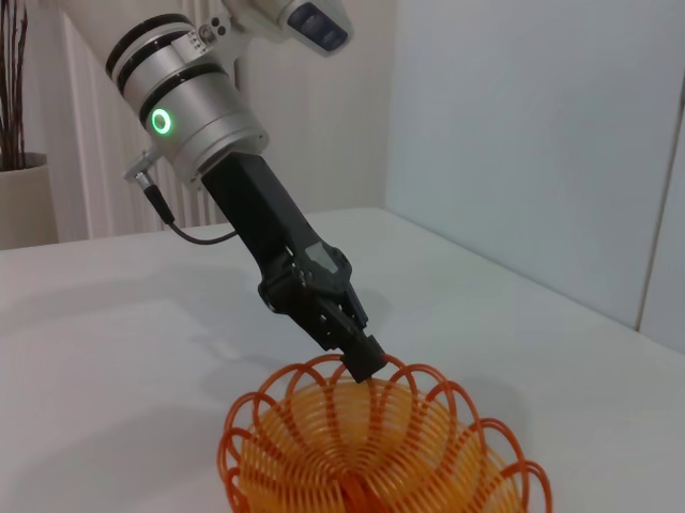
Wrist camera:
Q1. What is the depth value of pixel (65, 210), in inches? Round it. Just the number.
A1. 66

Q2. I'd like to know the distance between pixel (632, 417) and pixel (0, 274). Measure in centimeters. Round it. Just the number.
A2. 55

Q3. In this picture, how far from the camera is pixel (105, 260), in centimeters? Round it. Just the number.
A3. 65

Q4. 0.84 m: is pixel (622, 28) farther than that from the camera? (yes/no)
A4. No

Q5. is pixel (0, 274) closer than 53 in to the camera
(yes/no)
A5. Yes

